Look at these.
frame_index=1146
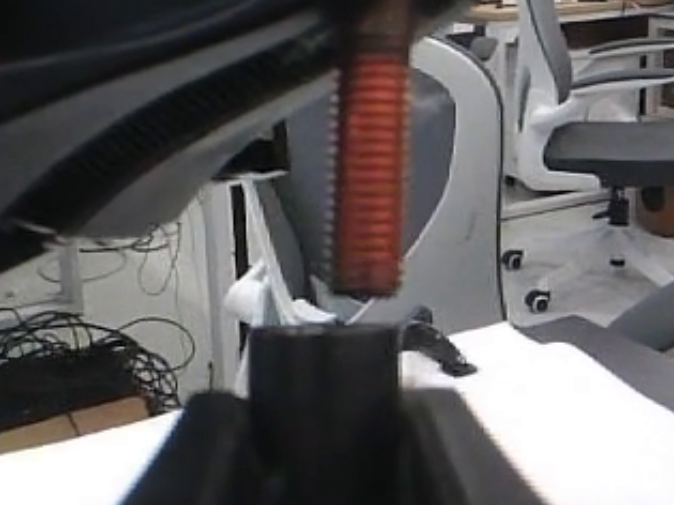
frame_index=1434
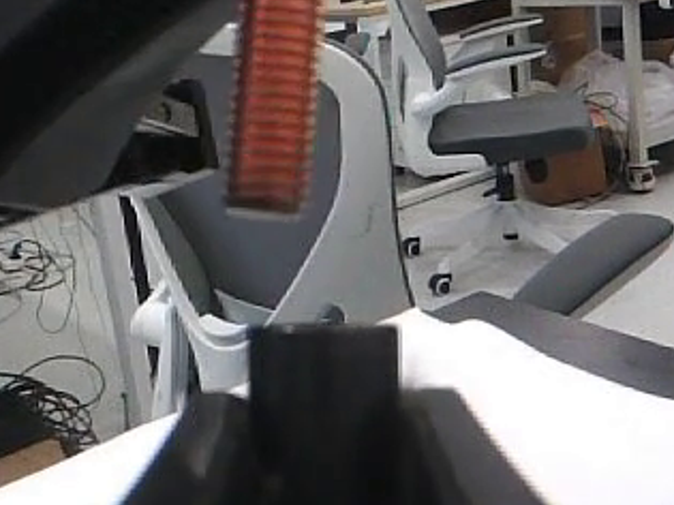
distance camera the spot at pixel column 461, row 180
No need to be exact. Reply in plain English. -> Seen from the camera, the spot at pixel column 461, row 180 lies at a depth of 354 centimeters.
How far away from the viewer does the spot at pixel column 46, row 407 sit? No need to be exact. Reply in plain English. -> As far as I can tell, the spot at pixel column 46, row 407 is 207 centimeters from the camera.
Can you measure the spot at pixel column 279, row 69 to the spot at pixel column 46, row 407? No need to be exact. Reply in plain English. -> The distance separating the spot at pixel column 279, row 69 and the spot at pixel column 46, row 407 is roughly 207 centimeters.
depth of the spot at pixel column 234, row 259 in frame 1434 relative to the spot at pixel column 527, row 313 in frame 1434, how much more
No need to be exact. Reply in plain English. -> Depth-wise, the spot at pixel column 234, row 259 in frame 1434 exceeds the spot at pixel column 527, row 313 in frame 1434 by 43 centimeters.
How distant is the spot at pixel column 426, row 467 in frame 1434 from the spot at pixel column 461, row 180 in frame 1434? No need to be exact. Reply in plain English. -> The distance from the spot at pixel column 461, row 180 in frame 1434 to the spot at pixel column 426, row 467 in frame 1434 is 348 centimeters.
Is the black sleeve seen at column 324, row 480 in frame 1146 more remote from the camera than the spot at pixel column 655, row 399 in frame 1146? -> no
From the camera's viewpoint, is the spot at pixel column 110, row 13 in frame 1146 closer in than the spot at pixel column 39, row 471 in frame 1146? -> yes
